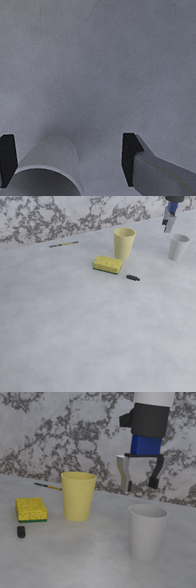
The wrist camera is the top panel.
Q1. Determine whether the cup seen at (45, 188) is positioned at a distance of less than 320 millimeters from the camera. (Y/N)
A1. Y.

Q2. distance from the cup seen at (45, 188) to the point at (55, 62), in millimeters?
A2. About 145 millimeters apart.

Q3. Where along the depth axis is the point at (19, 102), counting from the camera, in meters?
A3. Somewhere near 0.245 meters.

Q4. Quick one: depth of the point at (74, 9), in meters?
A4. The depth is 0.229 meters.

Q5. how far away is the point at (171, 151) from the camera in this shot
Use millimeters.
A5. I'd estimate 269 millimeters.

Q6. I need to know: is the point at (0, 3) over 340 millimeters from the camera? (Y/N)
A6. N.

